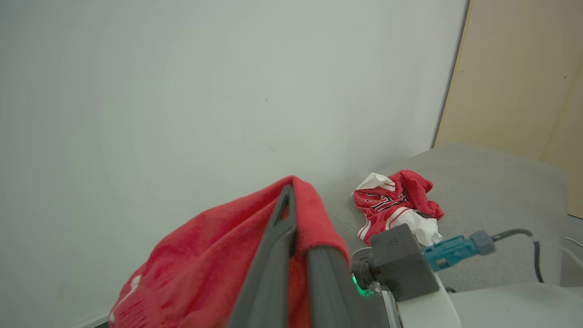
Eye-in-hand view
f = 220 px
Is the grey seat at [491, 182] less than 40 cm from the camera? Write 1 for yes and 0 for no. 0
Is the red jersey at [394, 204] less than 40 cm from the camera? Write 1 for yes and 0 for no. 0
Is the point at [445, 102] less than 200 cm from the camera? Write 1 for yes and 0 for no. 1
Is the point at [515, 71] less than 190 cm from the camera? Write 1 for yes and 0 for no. 1
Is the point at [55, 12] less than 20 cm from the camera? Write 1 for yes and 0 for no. 0
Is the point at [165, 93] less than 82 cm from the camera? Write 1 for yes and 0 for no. 1
